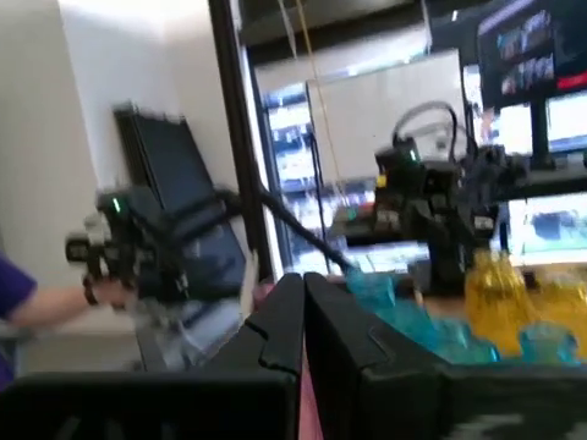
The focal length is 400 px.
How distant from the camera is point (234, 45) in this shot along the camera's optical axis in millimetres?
743

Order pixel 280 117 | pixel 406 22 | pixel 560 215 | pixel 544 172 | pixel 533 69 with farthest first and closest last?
pixel 280 117 → pixel 406 22 → pixel 560 215 → pixel 533 69 → pixel 544 172

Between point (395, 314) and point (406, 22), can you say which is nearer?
point (395, 314)

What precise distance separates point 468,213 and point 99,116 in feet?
10.30

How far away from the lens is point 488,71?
1.52 metres

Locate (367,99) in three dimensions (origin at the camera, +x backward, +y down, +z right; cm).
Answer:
(-347.7, -104.0, 63.3)

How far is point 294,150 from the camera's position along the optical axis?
381.8 centimetres

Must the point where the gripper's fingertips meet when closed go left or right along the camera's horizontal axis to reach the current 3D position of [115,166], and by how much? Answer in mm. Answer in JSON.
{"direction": "left", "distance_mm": 1458}

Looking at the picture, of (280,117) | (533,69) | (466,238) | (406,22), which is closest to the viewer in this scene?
(466,238)

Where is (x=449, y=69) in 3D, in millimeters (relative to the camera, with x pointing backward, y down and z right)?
(-3254, -1209, 1242)

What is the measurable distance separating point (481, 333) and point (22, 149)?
3711 millimetres

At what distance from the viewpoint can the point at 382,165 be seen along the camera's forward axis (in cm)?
65.2

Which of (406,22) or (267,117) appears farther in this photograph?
(267,117)

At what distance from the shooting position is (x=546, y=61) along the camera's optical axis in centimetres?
121.1

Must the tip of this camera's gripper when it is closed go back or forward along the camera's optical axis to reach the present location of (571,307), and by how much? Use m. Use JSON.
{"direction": "forward", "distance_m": 0.232}

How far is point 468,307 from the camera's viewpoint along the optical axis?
425mm

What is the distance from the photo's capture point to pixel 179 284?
3.071 feet

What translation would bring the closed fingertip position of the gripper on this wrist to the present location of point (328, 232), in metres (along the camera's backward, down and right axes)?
(-1.078, 0.020, 0.098)

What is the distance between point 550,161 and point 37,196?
349.4 cm

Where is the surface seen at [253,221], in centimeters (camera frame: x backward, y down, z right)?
(-82.3, 0.4, -8.3)

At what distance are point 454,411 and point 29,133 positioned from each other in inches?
149.51

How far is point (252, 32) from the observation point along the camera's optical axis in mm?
3792

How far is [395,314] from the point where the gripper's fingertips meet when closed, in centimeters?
25.5

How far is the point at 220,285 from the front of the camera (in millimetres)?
955

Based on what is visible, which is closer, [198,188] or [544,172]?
[544,172]

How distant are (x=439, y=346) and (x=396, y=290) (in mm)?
473

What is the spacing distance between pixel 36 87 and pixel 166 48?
4.121 ft
